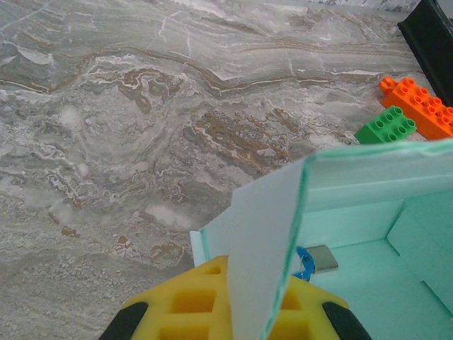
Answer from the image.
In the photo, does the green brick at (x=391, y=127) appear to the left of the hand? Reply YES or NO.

NO

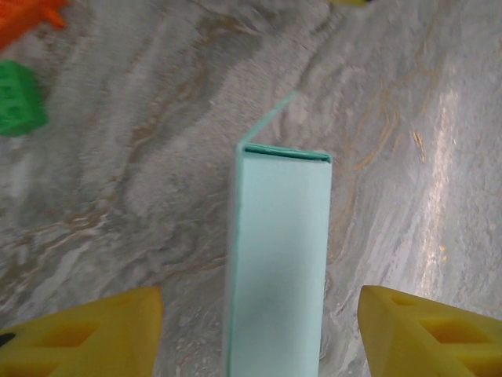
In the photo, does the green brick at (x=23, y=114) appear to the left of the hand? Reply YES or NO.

YES

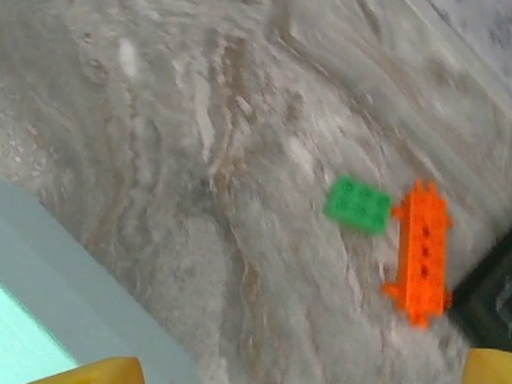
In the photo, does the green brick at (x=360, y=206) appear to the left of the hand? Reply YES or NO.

NO

